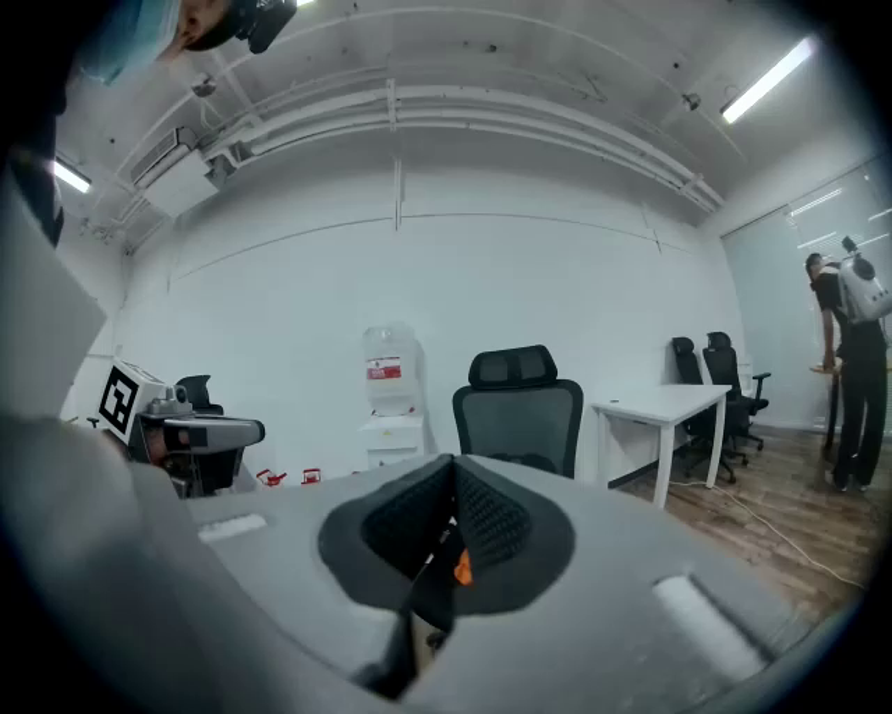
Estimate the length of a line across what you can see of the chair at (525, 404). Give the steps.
Real span ≈ 51.2 cm
Edge pixels: (459, 389), (580, 417)
Span in pixels = √((580 - 459)² + (417 - 389)²) = 124 px
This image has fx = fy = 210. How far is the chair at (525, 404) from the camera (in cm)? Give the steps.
Distance = focal length × real span / span in pixels = 210 × 51.2 / 124 = 86.7 cm
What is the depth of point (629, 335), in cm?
138.8
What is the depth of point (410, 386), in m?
1.051
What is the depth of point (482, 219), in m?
1.387
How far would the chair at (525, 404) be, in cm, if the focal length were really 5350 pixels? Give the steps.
Distance = focal length × real span / span in pixels = 5350 × 51.2 / 124 = 2209.0 cm
